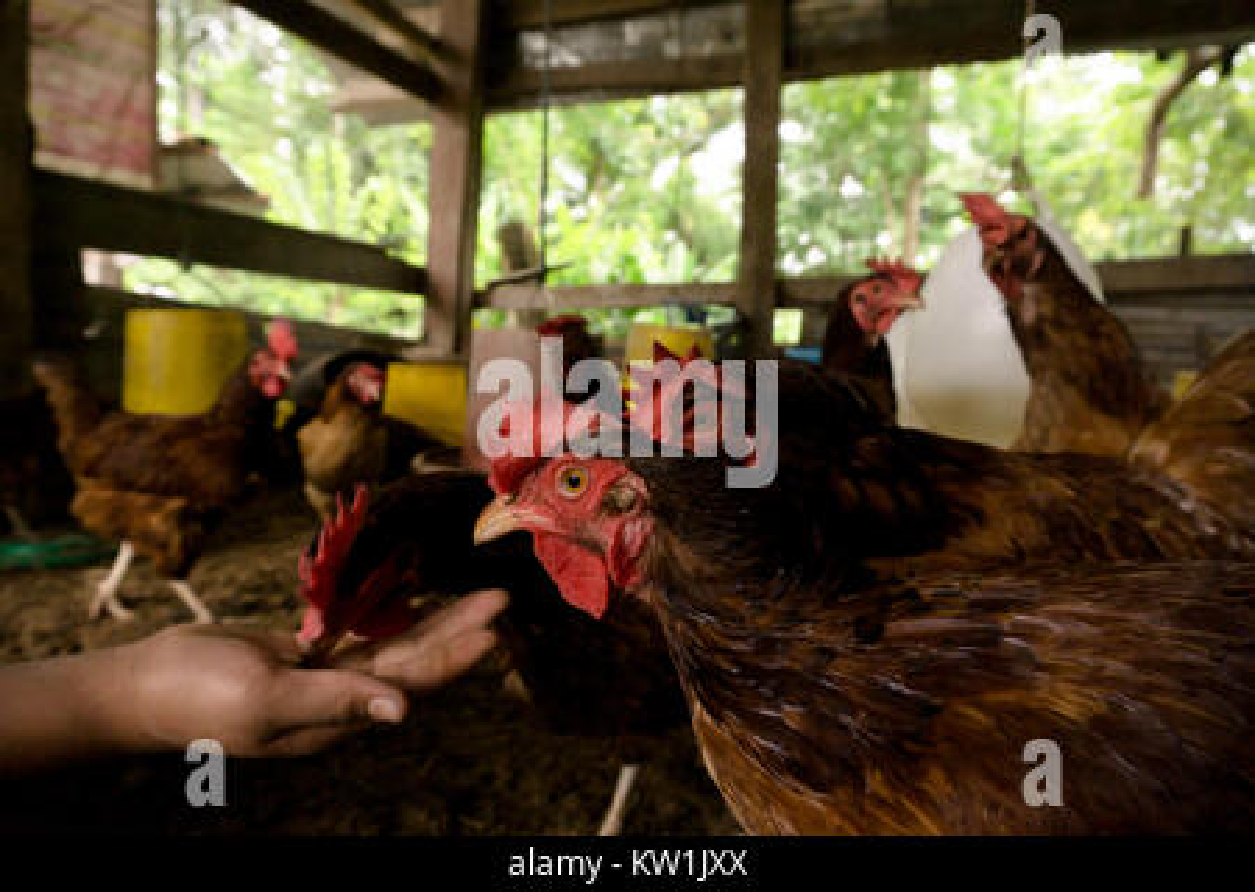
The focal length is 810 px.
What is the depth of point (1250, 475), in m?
1.157
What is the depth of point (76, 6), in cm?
226.3
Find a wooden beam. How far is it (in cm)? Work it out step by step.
Position in the image: (207, 235)
Endpoints: (34, 202), (422, 280)
Size in pixels = √((422 - 34)² + (280 - 202)²) = 396 px
True size ≈ 120.0 cm
Distance = focal length × true size / size in pixels = 810 × 120.0 / 396 = 245.5 cm
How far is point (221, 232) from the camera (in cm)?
258.7
